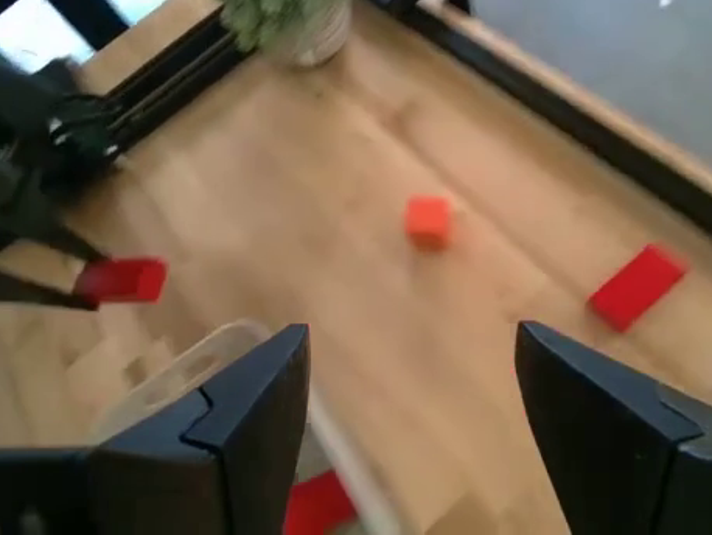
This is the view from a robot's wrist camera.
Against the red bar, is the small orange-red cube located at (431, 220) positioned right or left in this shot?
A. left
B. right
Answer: A
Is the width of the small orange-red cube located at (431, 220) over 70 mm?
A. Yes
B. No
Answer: B
